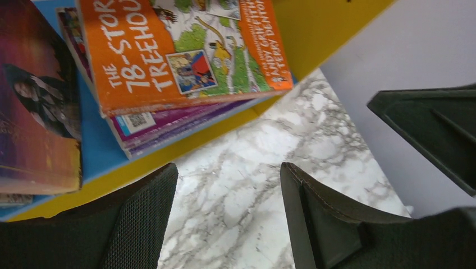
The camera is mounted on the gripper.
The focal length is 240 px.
1. Approach-axis distance from fingertips to the orange book near x=182, y=53, please.
approximately 12.2 cm
2. Do I correct left or right to get aligned with the orange book near x=182, y=53?
left
